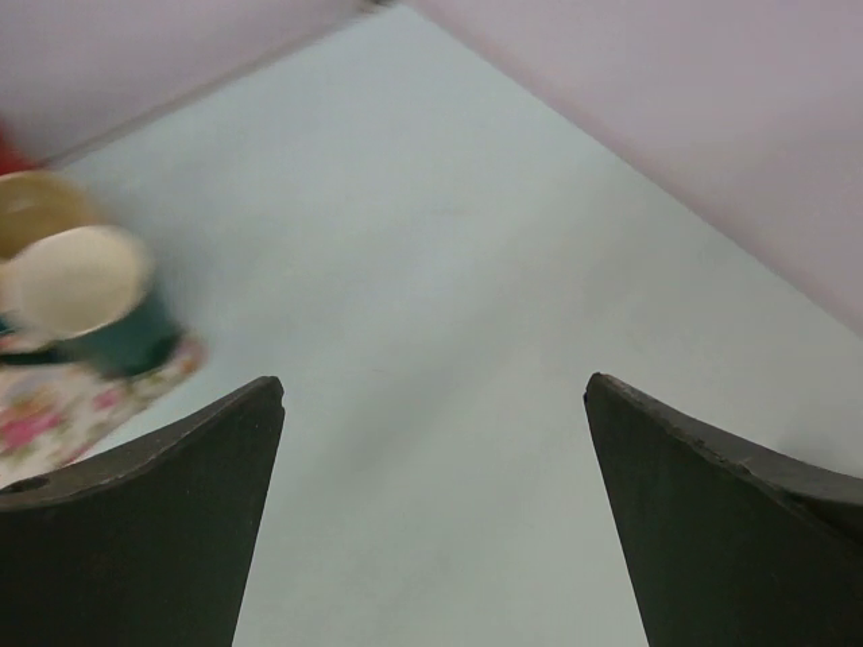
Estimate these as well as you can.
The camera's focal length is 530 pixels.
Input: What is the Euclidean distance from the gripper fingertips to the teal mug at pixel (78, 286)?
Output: 32.4 cm
